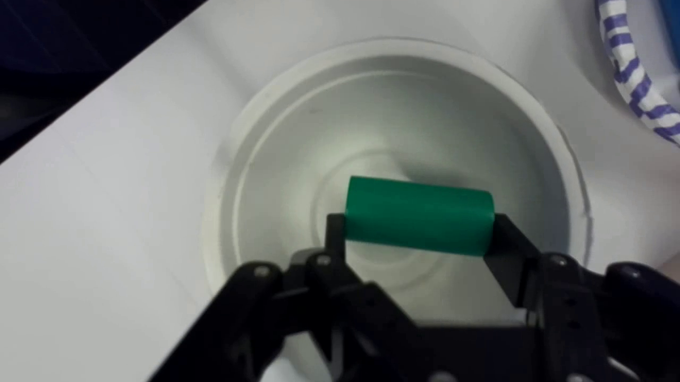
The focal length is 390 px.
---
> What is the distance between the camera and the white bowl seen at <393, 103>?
18.3 cm
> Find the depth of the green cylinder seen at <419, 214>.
16.1 cm
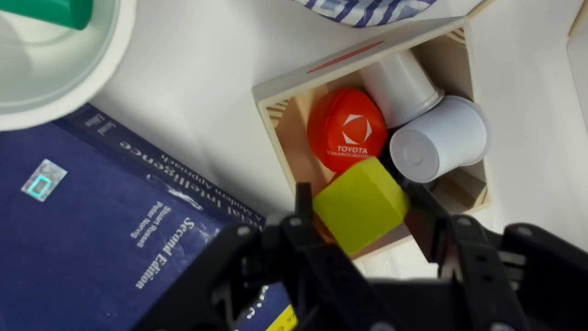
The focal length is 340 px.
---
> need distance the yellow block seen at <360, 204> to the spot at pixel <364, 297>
7.9 cm
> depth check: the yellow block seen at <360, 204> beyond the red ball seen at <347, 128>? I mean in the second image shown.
no
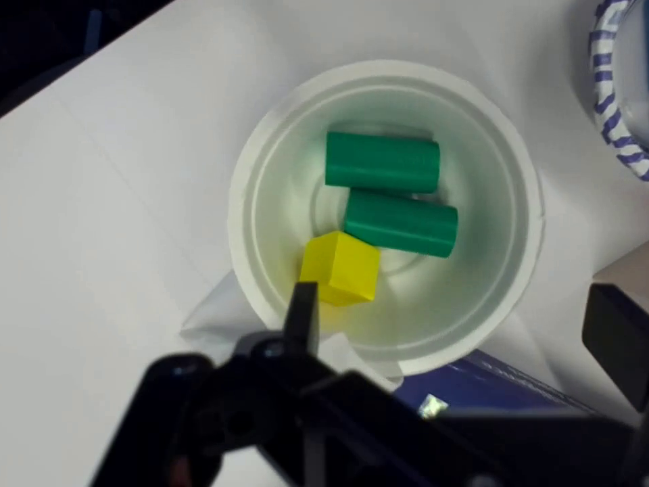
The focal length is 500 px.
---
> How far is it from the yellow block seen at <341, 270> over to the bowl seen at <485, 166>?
9.5 cm
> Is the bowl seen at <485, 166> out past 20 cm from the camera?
yes
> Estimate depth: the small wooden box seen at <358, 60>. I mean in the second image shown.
19.6 cm
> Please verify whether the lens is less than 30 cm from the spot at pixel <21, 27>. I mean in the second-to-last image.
yes
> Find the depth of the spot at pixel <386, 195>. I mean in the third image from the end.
16.5 cm
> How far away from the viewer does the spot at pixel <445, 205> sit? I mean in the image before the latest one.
26.7 cm
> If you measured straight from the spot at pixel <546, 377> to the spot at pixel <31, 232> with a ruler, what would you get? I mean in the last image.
33.0 cm
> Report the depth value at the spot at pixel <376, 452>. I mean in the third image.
7.9 cm
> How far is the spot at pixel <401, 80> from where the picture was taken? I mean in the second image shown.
22.5 cm
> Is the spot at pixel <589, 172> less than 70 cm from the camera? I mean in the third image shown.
yes
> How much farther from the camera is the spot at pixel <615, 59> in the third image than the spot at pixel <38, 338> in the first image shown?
6.2 cm
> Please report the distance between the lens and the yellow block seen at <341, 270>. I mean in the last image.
25.6 cm
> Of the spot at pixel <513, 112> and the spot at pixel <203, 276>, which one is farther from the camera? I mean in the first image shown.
the spot at pixel <203, 276>
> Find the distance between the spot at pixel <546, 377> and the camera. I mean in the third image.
32.1 cm
